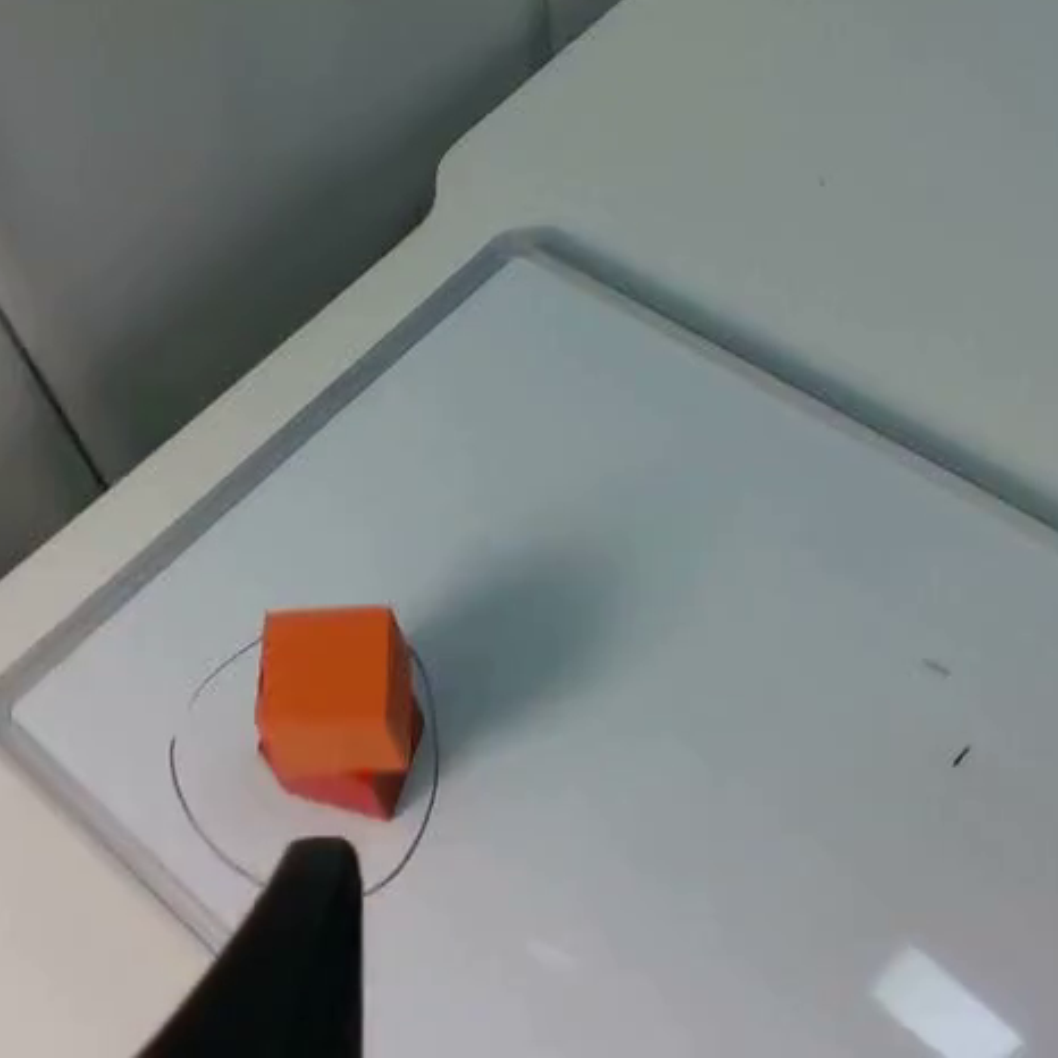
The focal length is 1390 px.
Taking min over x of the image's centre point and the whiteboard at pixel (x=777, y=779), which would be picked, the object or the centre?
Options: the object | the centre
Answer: the centre
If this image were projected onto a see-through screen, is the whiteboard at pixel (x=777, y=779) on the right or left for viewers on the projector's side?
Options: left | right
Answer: right
